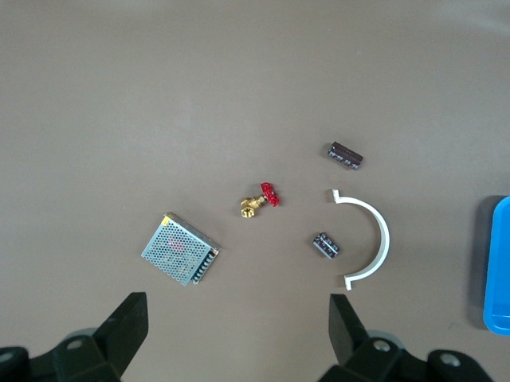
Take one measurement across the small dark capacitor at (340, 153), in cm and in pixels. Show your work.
Real size: about 6.2 cm
Edge pixels: (330, 148), (359, 164)
Size in the image = sqrt((359 - 330)^2 + (164 - 148)^2) = 33 px
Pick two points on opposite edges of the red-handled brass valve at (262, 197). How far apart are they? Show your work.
Real size: about 7.1 cm
Edge pixels: (241, 206), (274, 192)
Size in the image = sqrt((274 - 241)^2 + (206 - 192)^2) = 36 px
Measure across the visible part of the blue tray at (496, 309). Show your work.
Real size: about 23.8 cm
Edge pixels: (496, 206), (496, 333)
Size in the image = 333 - 206 = 127 px
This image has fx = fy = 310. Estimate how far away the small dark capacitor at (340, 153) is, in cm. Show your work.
Distance = focal length * real size / size in the image = 310 * 6.2 / 33 = 58.2 cm
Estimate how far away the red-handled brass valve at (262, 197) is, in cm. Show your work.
Distance = focal length * real size / size in the image = 310 * 7.1 / 36 = 61.1 cm
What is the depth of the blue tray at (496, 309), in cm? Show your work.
Distance = focal length * real size / size in the image = 310 * 23.8 / 127 = 58.1 cm
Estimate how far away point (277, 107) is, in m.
0.60
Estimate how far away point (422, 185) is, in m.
0.59
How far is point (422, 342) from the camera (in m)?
0.62
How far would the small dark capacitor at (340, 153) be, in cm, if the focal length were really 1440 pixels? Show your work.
Distance = focal length * real size / size in the image = 1440 * 6.2 / 33 = 270.5 cm
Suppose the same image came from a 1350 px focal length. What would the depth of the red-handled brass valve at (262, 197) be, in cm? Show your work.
Distance = focal length * real size / size in the image = 1350 * 7.1 / 36 = 266.2 cm
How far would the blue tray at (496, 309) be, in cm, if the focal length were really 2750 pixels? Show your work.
Distance = focal length * real size / size in the image = 2750 * 23.8 / 127 = 515.4 cm
